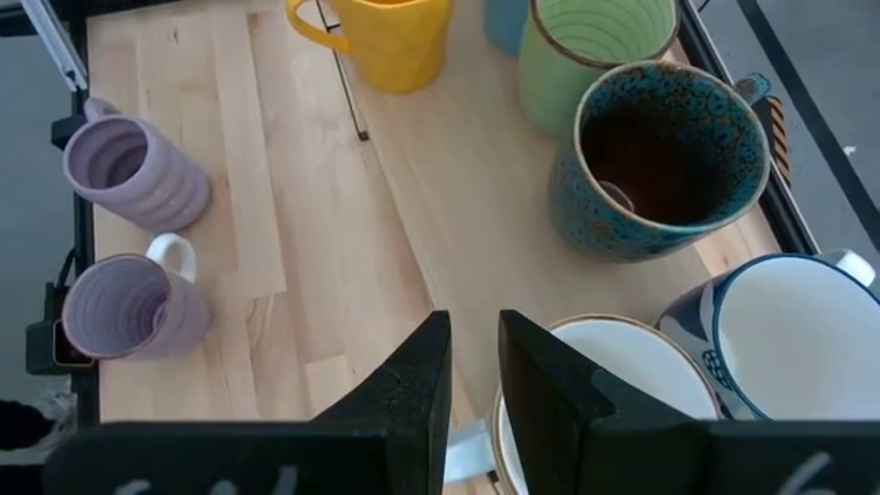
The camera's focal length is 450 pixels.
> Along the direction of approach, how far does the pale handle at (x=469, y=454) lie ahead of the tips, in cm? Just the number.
5.0
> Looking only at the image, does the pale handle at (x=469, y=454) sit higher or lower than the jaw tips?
lower
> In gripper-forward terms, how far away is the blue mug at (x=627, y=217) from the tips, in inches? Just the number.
4.4
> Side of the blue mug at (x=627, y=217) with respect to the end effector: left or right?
right
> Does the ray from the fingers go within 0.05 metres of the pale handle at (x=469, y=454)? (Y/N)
N
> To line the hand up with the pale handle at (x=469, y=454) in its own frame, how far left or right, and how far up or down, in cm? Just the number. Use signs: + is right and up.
0.4, -9.1
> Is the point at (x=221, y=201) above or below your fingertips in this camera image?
above
